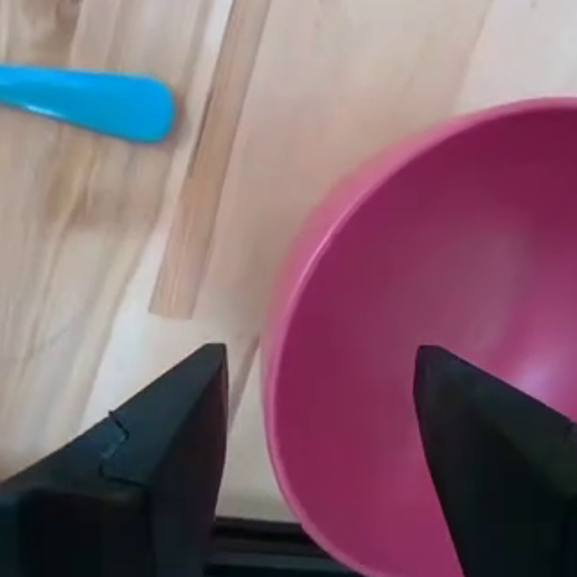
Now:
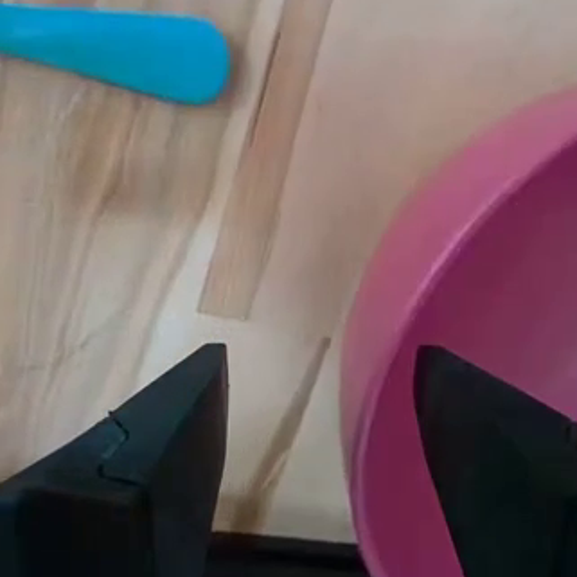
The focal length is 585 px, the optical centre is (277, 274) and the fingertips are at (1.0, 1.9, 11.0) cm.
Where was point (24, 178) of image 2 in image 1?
[6, 200]
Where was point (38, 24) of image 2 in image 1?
[22, 79]
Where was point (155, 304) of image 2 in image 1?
[113, 306]
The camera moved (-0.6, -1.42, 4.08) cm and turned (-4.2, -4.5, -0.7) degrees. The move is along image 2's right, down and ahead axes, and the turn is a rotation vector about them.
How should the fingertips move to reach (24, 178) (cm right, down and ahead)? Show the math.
Match in image 1: (6, 200)
Lens distortion: small
Without the rotation = (6, 200) rotated by (4.2, 4.5, 0.7) degrees = (58, 156)
Disparity in x = 58 − 24 = 34 px
Pixels from centre = 58 − 277 = -219 px
Depth = (focal length × move right − pixels from centre × move ahead) / disparity = (585 × (-0.6) − (-219) × 4.08) / 34 = (-351 − (-893.52)) / 34 = 542.52 / 34 = 16.0 cm
Right of the camera = (x − centre x) × depth / focal length = (24 − 277) × 16.0 / 585 = -6.9 cm
Down from the camera = (y − centre y) × depth / focal length = (178 − 274) × 16.0 / 585 = -2.6 cm
Offset = (right, down, depth) − fingertips = (-6.9, -2.6, 16.0) − (1.0, 1.9, 11.0) = (-7.9, -4.5, 5.0) cm
Would closing now pinch that exact spot? no
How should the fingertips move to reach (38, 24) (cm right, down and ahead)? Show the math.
Match in image 1: (22, 79)
Lens distortion: small
Without the rotation = (22, 79) rotated by (4.2, 4.5, 0.7) degrees = (71, 34)
Disparity in x = 71 − 38 = 33 px
Pixels from centre = 71 − 277 = -206 px
Depth = (focal length × move right − pixels from centre × move ahead) / disparity = (585 × (-0.6) − (-206) × 4.08) / 33 = (-351 − (-840.48)) / 33 = 489.48 / 33 = 14.8 cm
Right of the camera = (x − centre x) × depth / focal length = (38 − 277) × 14.8 / 585 = -6.0 cm
Down from the camera = (y − centre y) × depth / focal length = (24 − 274) × 14.8 / 585 = -6.3 cm
Offset = (right, down, depth) − fingertips = (-6.0, -6.3, 14.8) − (1.0, 1.9, 11.0) = (-7.0, -8.2, 3.8) cm
Would closing now pinch that exact spot? no
